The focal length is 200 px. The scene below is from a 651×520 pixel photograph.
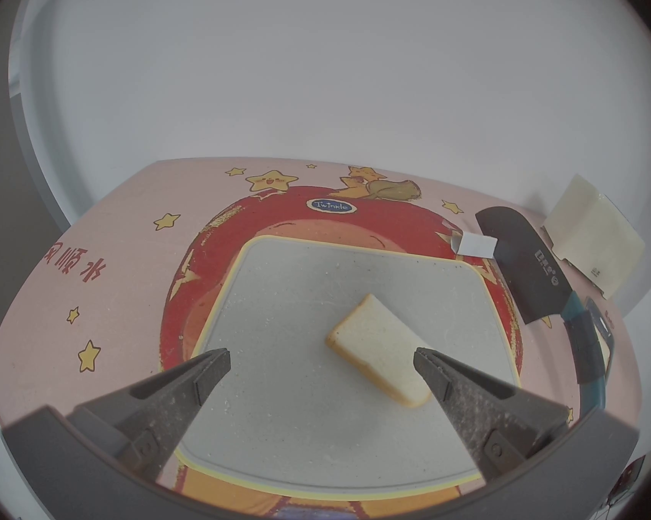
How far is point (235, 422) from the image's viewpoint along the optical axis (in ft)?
0.305

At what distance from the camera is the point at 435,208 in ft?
0.985

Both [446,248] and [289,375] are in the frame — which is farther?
[446,248]

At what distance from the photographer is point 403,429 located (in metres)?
0.098

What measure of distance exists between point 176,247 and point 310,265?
150 millimetres

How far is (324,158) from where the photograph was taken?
15.17 inches

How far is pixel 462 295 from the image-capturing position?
17.6 cm

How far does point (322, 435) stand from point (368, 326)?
3.01 inches

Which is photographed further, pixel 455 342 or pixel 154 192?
pixel 154 192

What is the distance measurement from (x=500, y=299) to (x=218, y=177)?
1.455 ft

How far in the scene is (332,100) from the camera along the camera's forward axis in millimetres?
303

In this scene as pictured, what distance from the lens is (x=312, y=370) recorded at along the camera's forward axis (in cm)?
12.2

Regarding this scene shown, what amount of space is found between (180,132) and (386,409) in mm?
577

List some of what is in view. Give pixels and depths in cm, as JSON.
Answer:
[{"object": "board", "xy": [292, 420], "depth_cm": 9.9}]

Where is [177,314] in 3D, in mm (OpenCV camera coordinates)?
(-121, 45, 137)

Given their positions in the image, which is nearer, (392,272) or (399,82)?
(392,272)

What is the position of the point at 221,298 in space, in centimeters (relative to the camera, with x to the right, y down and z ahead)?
(-8.5, 3.2, 15.1)

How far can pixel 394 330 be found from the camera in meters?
0.135
